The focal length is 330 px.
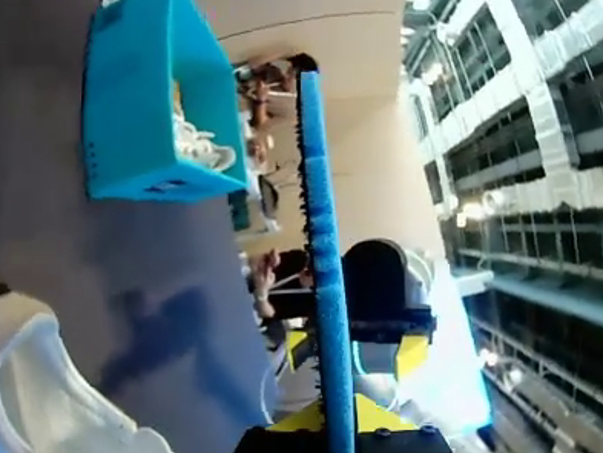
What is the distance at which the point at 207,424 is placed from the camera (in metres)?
0.494

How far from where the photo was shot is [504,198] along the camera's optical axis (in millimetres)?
5042

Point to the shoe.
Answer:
(62,433)

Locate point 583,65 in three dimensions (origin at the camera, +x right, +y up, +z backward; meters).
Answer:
(3.622, 2.433, -2.738)

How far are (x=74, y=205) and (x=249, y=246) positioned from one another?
6.990 feet

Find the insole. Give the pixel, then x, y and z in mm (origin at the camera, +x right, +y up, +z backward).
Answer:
[324,249], at (6, -6, -78)

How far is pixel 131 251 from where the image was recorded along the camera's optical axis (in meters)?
0.436

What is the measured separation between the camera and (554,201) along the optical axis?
12.533 feet

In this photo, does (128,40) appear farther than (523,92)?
No

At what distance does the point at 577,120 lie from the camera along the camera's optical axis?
3.334 m

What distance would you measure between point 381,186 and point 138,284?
2.250 m

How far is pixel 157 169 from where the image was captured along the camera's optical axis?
0.345 metres

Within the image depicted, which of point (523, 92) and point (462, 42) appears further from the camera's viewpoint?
point (462, 42)

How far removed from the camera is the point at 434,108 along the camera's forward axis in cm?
634.6

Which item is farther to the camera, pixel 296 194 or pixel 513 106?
pixel 513 106

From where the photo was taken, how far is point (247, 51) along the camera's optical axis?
2.256 meters

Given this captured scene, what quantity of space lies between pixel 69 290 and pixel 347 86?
2.771m

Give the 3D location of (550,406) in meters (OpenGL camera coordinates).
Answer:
(4.544, -3.220, -3.989)

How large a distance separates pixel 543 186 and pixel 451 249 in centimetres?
320.1
